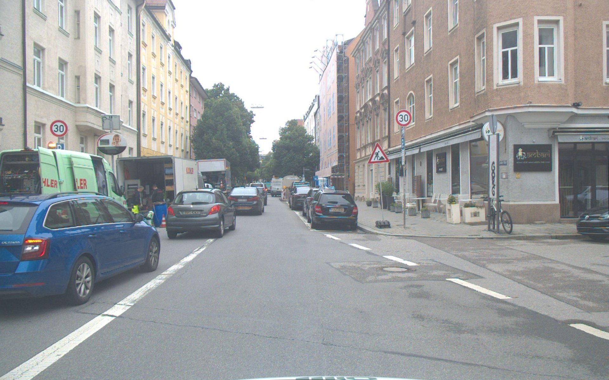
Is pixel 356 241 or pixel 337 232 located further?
pixel 337 232

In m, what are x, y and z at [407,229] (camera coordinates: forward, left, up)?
(17.96, -3.43, -1.42)

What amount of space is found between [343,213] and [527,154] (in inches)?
268

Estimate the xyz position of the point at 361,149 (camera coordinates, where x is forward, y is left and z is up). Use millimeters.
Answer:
(47660, -4844, 3284)

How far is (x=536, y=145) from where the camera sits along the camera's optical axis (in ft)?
59.1

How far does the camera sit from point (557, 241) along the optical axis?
13.8 m

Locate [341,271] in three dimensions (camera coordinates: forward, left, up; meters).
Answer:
(9.22, -0.57, -1.46)

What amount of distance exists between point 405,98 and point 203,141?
37.2m

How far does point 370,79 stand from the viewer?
142 feet

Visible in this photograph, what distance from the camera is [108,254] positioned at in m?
7.53

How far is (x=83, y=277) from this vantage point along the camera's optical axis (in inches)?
269

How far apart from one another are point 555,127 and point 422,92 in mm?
11074

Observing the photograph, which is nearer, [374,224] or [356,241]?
[356,241]

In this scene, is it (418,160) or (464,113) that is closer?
(464,113)

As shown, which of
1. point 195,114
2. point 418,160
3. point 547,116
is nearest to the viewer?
point 547,116

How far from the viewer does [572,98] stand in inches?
697

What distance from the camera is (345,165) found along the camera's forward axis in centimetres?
5417

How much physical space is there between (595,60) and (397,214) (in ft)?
35.1

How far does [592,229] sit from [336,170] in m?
52.4

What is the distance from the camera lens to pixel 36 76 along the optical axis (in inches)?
974

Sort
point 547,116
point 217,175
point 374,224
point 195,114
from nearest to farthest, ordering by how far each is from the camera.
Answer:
point 547,116
point 374,224
point 217,175
point 195,114

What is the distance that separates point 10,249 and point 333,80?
174ft

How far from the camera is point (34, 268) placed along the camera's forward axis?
5860mm
